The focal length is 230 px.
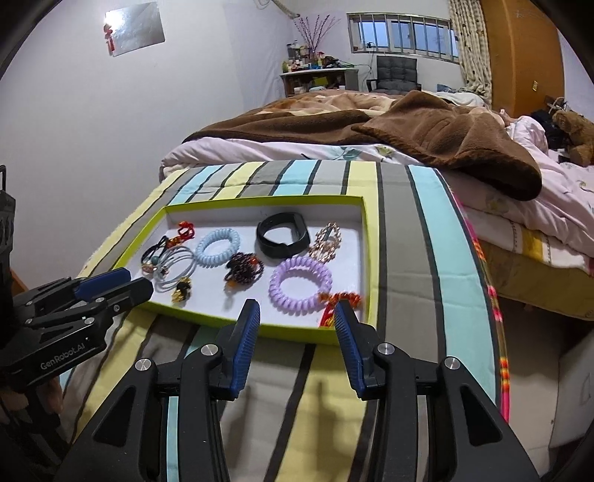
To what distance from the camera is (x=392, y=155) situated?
46.2 cm

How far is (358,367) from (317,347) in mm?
95

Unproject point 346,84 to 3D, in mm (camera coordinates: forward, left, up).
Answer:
(1830, -518, 1669)

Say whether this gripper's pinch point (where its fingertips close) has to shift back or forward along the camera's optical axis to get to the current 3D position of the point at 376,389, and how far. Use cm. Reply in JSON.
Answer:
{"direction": "back", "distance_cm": 6.6}

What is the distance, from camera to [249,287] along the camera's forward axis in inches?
8.21

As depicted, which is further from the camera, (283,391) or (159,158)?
(159,158)

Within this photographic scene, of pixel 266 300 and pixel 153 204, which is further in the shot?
pixel 153 204

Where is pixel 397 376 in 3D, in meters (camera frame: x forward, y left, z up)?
(0.061, -0.033, -0.042)

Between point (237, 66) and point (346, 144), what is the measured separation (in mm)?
1657

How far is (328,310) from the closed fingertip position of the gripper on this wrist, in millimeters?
57

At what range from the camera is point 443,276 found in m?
0.179

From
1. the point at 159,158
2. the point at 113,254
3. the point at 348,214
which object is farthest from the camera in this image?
the point at 159,158

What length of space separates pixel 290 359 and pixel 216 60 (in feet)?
6.457

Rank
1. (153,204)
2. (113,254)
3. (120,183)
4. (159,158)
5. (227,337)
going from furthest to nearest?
(159,158)
(120,183)
(153,204)
(113,254)
(227,337)

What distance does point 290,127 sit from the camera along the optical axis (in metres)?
0.673

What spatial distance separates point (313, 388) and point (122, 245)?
0.361 m

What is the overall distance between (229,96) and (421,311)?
1.966 meters

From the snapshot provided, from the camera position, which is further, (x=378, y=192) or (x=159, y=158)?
(x=159, y=158)

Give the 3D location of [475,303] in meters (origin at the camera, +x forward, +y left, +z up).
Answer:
(0.150, -0.157, -0.047)

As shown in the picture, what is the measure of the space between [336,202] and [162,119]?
1447mm

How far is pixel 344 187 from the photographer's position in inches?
12.25

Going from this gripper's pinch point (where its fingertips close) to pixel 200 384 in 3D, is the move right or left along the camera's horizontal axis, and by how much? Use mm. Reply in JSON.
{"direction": "left", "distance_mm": 31}

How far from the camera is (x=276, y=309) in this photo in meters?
0.188

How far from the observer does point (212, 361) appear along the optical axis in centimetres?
7.1

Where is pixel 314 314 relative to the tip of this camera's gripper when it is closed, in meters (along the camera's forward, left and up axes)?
(0.050, -0.015, -0.016)

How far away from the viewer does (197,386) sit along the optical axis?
5.8 cm

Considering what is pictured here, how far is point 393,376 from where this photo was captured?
6.1 cm
